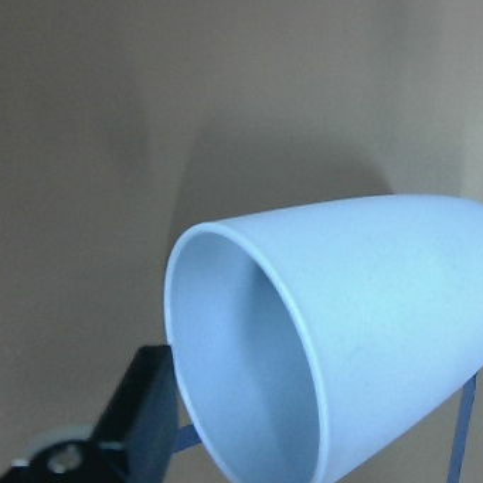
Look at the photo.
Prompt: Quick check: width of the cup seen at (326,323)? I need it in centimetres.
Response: 7.1 cm.

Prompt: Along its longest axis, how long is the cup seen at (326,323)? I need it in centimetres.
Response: 11.4 cm.

